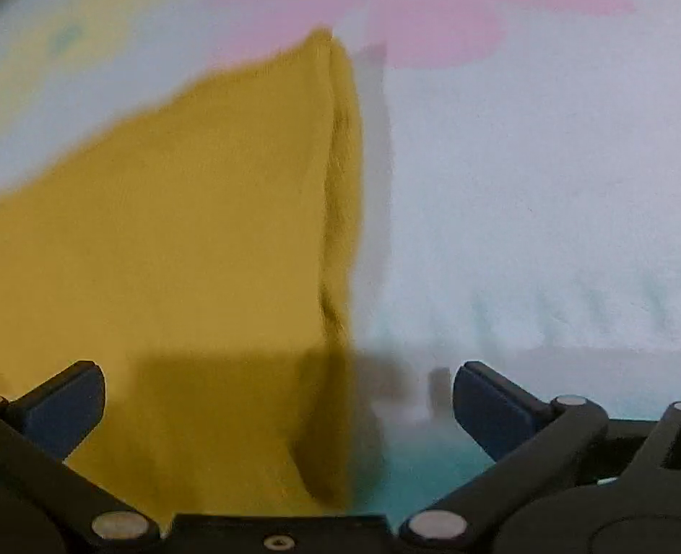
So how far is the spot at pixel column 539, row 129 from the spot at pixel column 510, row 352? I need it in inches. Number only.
3.7
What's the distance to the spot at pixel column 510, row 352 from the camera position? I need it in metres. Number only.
0.161
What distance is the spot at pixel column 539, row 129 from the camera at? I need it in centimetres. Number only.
20.0
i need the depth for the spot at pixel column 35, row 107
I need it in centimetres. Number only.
38.3
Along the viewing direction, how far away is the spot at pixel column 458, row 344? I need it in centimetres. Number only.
16.9
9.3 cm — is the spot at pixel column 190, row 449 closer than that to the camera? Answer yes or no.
No.
